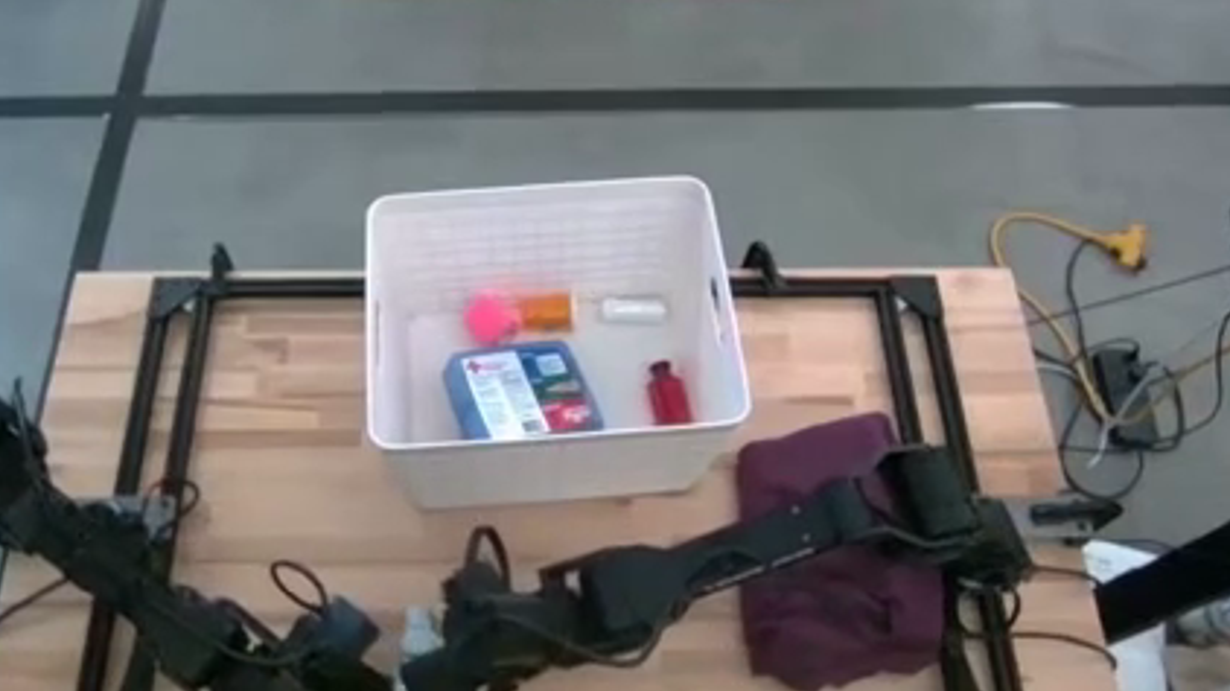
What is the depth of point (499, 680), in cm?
81.7
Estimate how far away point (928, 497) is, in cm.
69.7
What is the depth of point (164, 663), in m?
0.75
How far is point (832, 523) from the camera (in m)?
0.68
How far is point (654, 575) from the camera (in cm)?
71.6
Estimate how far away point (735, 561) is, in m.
0.70
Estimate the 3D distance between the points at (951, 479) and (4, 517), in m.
0.70
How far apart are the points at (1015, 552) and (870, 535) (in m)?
0.31
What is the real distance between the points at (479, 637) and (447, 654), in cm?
9.8
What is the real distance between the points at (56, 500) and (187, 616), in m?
0.15
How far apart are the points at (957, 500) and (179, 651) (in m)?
0.62
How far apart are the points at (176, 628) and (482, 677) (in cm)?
26.2
